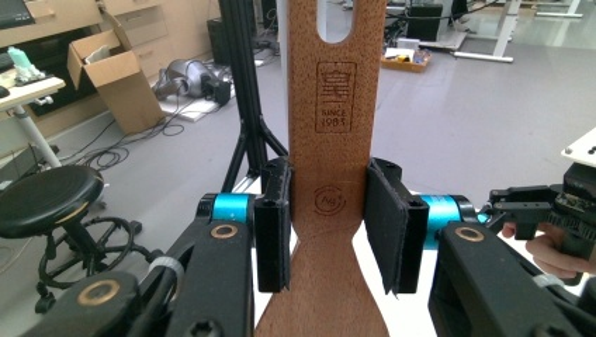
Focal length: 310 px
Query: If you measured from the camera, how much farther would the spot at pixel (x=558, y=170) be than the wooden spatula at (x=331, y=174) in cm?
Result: 146.2 centimeters
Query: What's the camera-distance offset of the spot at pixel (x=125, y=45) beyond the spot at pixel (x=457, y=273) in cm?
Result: 191.4 centimeters
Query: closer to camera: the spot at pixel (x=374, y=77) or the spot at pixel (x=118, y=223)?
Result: the spot at pixel (x=374, y=77)
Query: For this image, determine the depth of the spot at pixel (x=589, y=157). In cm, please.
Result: 28.1 centimeters
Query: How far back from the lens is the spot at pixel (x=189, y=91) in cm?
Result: 234.6 centimeters
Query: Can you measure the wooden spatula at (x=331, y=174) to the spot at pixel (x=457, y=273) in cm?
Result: 4.5 centimeters
